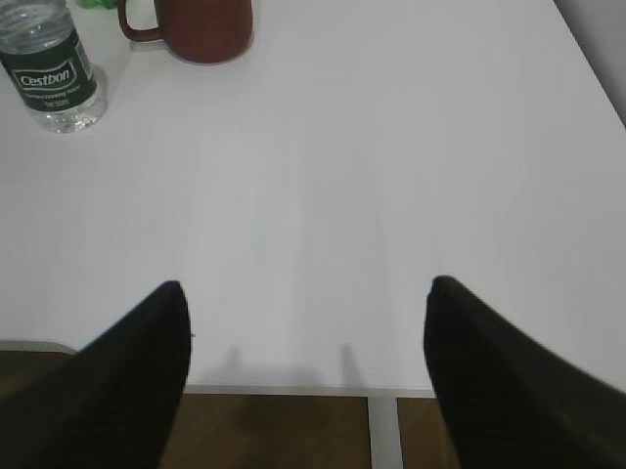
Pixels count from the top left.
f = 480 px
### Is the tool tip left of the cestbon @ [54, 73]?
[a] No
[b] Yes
a

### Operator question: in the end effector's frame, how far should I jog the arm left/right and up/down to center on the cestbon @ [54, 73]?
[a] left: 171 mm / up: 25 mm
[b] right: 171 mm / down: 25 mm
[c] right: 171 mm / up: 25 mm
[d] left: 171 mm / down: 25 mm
a

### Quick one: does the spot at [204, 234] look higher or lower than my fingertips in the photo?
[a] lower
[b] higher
b

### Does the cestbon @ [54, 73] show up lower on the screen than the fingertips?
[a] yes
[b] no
b

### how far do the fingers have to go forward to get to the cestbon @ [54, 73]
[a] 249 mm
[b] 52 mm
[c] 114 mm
a

